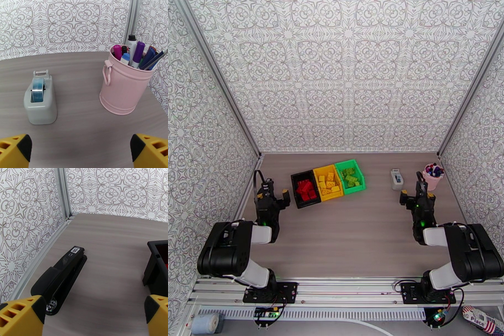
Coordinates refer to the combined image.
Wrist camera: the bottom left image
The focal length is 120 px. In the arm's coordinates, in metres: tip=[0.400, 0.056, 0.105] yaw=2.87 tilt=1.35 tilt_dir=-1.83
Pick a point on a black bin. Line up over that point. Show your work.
Black bin: at (155, 269)
Spot straight below the gripper: (96, 326)
Error right in the image ≈ 0.097 m
Error up in the image ≈ 0.063 m
Image right, in the arm's axes = (cos(yaw), sin(yaw)) = (cos(2.87), sin(2.87)) = (-0.963, 0.268)
Image up, in the arm's axes = (-sin(yaw), cos(yaw)) = (-0.268, -0.963)
Move = error right × image right + error up × image up = 0.097 × (-0.963, 0.268) + 0.063 × (-0.268, -0.963) = (-0.110, -0.035) m
Target = tip + move = (0.400, 0.056) + (-0.110, -0.035) = (0.290, 0.021) m
Length of the move = √((-0.110)² + (-0.035)²) = 0.115 m
Lined up before moving (within 0.02 m)? 0.115 ≥ 0.02, so no
